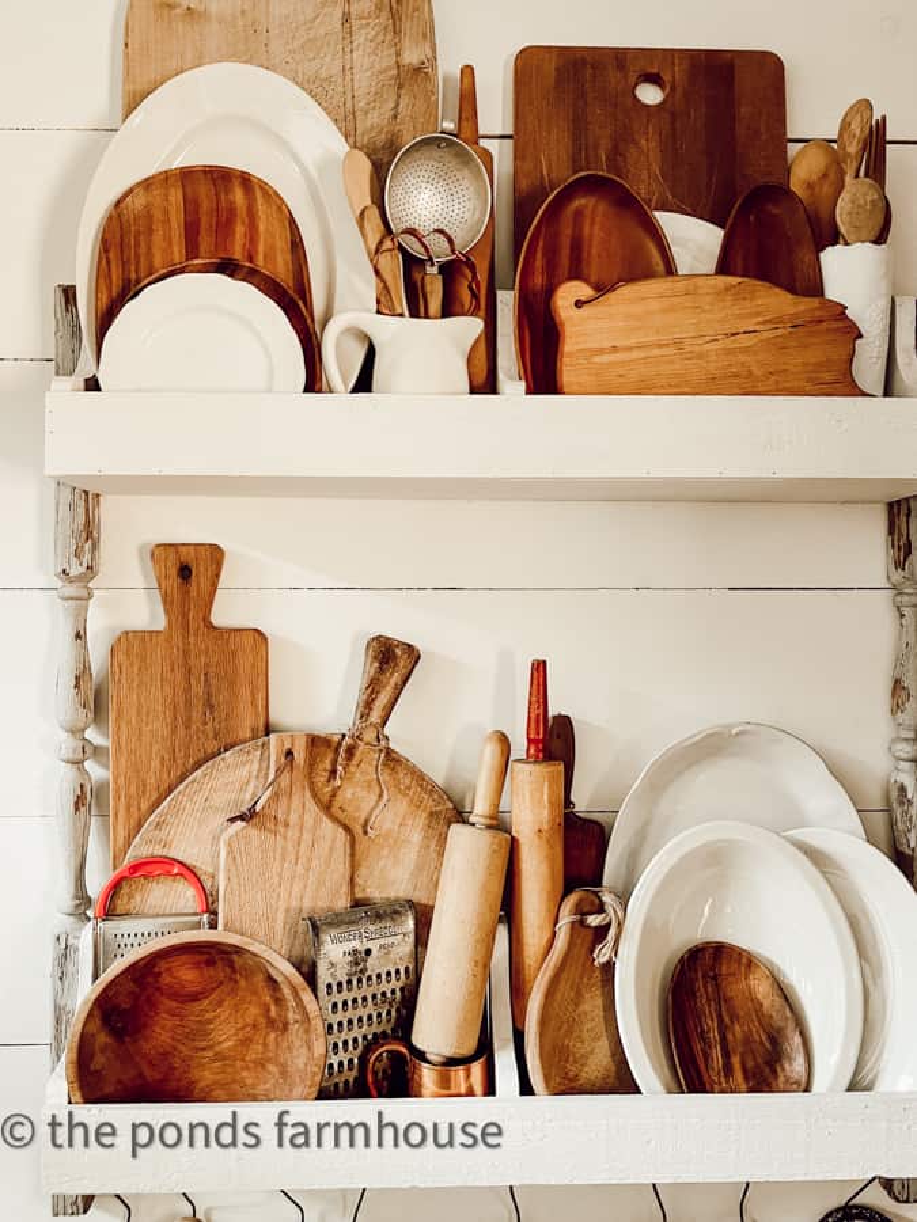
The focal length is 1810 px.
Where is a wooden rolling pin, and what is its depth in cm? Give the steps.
Position in the image: (534, 849)
Edges: (523, 1028), (542, 659)
Apparent size = √((542 − 523)² + (1028 − 659)²) = 369 px
True size ≈ 37.6 cm
Depth = focal length × true size ÷ apparent size = 1810 × 37.6 ÷ 369 = 184.4 cm
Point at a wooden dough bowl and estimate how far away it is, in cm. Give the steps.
Position in the image: (197, 1027)
Edges: (69, 1038), (319, 1019)
Apparent size = √((319 − 69)² + (1038 − 1019)²) = 251 px
True size ≈ 24.6 cm
Depth = focal length × true size ÷ apparent size = 1810 × 24.6 ÷ 251 = 177.4 cm
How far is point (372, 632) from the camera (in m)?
1.950
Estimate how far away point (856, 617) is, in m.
1.982
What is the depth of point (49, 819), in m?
1.939
